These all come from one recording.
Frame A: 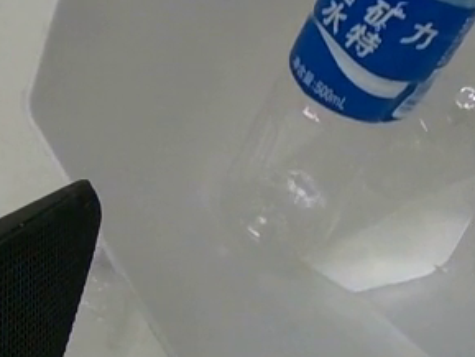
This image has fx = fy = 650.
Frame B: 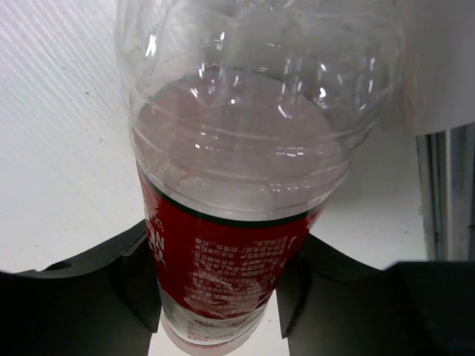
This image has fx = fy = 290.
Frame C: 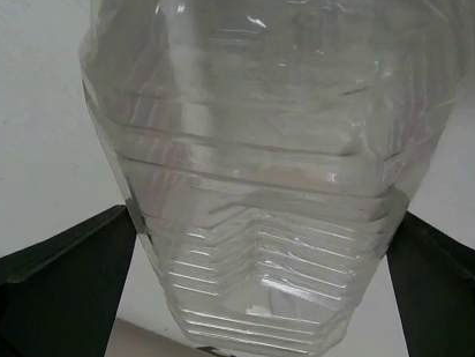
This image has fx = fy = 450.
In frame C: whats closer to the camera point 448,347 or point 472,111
point 448,347
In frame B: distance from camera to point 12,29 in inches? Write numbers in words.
four inches
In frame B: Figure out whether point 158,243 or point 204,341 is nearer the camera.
point 158,243
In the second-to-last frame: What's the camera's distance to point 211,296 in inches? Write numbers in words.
four inches
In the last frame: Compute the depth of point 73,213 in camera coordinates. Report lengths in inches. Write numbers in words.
thirteen inches
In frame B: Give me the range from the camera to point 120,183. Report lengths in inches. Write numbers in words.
six inches
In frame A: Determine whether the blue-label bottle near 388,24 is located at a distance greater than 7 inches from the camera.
yes
